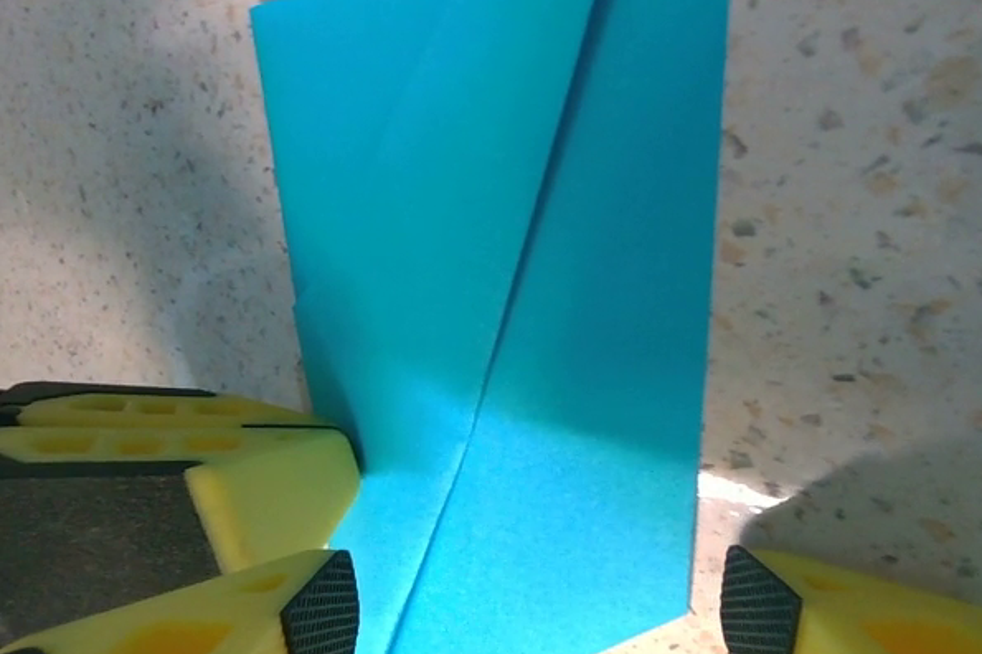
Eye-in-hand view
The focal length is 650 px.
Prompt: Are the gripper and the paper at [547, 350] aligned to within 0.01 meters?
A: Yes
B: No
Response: B

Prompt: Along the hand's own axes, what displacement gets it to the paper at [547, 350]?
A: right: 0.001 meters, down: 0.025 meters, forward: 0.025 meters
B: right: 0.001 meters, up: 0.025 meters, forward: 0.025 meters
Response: B

